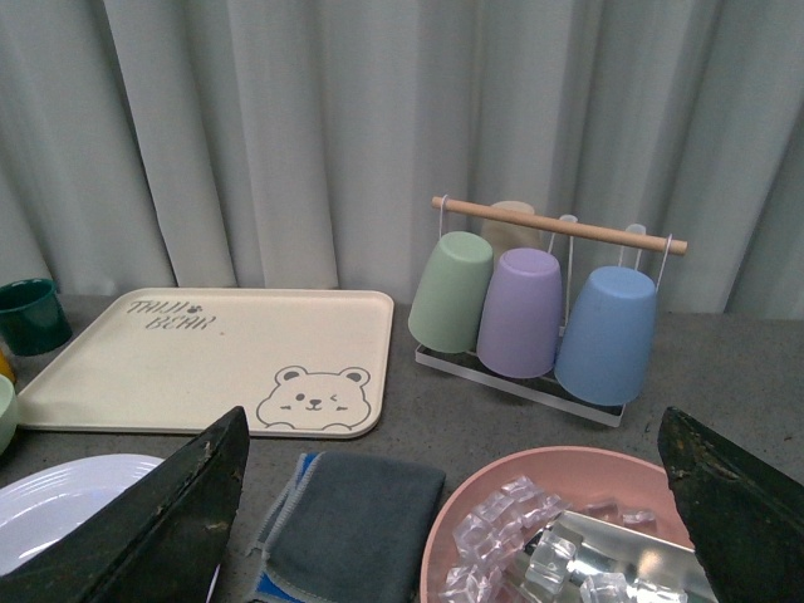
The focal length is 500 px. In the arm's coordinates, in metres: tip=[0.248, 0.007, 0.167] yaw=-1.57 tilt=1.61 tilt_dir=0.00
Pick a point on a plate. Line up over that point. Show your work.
Plate: pixel (63, 504)
Spot straight below the gripper: below the picture
Gap right in the picture ≈ -0.284 m
Gap up in the picture ≈ 0.196 m
Picture right, in the arm's axes = (cos(yaw), sin(yaw)) = (cos(-1.57), sin(-1.57)) = (0.001, -1.000)
Picture up, in the arm's axes = (-sin(yaw), cos(yaw)) = (1.000, 0.001)
Move = gap right · picture right + gap up · picture up = -0.284 · (0.001, -1.000) + 0.196 · (1.000, 0.001) = (0.196, 0.284) m
Goal = tip + move = (0.248, 0.007) + (0.196, 0.284) = (0.444, 0.291) m
Length of the move = √(0.196² + 0.284²) = 0.345 m
Lined up before moving (within 0.02 m)? 0.345 ≥ 0.02, so no
